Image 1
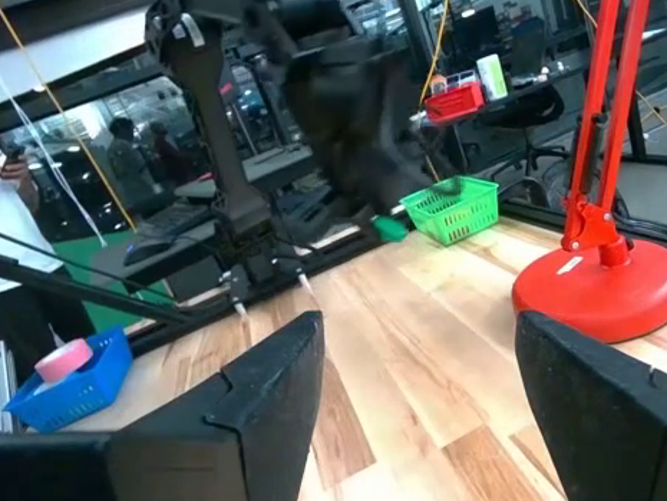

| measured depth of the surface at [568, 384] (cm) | 7.9 |
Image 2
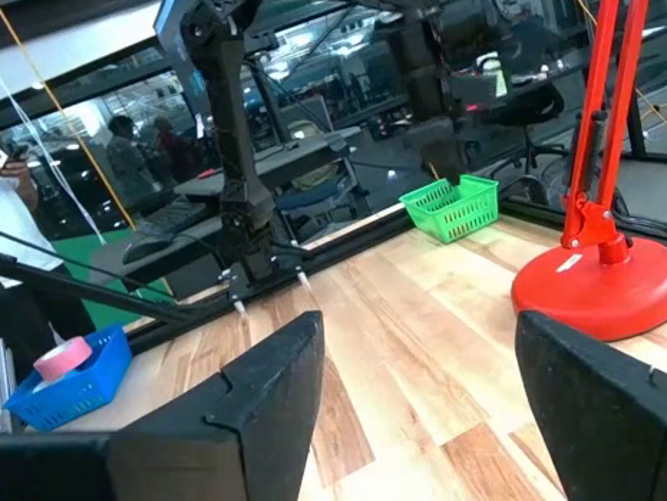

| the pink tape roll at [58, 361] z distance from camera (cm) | 63.1 |
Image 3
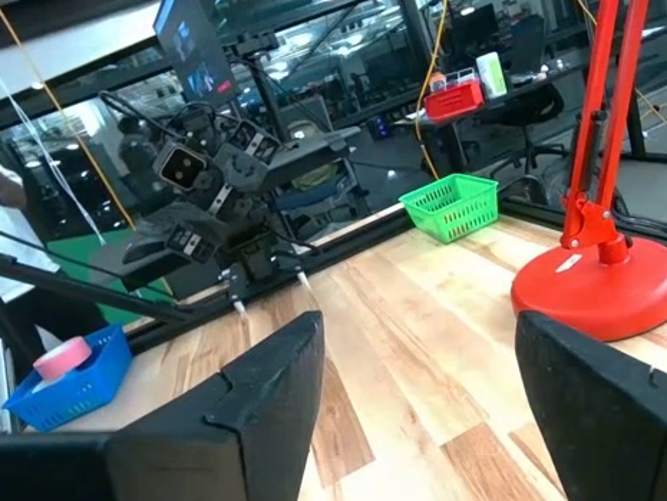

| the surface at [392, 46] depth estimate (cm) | 359.2 |
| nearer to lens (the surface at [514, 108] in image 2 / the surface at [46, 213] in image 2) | surface at [514, 108] in image 2 |
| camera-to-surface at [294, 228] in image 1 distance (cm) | 46.3 |
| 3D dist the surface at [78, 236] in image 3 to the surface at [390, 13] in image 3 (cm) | 285.0 |
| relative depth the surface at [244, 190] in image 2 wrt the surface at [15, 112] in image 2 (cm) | -254.8 |
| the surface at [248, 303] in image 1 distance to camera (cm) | 76.1 |
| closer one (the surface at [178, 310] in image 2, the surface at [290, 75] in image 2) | surface at [178, 310] in image 2 |
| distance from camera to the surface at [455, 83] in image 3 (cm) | 237.6 |
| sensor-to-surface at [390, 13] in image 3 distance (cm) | 354.0 |
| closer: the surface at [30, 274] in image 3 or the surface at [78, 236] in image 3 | surface at [30, 274] in image 3 |
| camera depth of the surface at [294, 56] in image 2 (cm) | 358.3 |
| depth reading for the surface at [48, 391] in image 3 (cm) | 60.0 |
